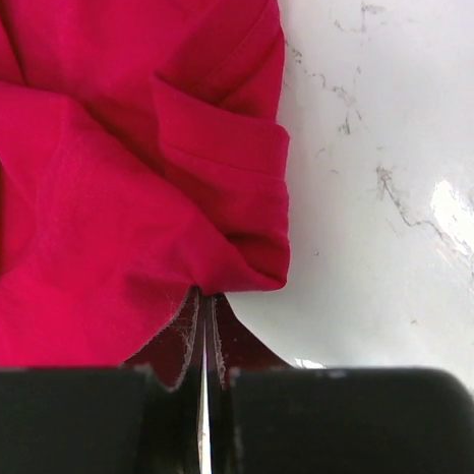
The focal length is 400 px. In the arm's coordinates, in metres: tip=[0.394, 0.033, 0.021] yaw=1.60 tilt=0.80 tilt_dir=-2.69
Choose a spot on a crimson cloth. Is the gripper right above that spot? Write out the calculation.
Crimson cloth: at (87, 146)
Where the gripper would land: (213, 290)
Gap right in the image: about -0.047 m
Gap up in the image: about 0.056 m
Image right, in the arm's axes = (cos(yaw), sin(yaw)) = (cos(1.60), sin(1.60)) = (-0.029, 1.000)
Image up, in the arm's axes = (-sin(yaw), cos(yaw)) = (-1.000, -0.029)
Move = gap right * image right + gap up * image up = -0.047 * (-0.029, 1.000) + 0.056 * (-1.000, -0.029) = (-0.055, -0.049) m
New position = tip + move = (0.394, 0.033) + (-0.055, -0.049) = (0.339, -0.016) m
Length of the move = sqrt((-0.055)^2 + (-0.049)^2) = 0.074 m
Lined up (within 0.02 m)? 0.074 >= 0.02, so no
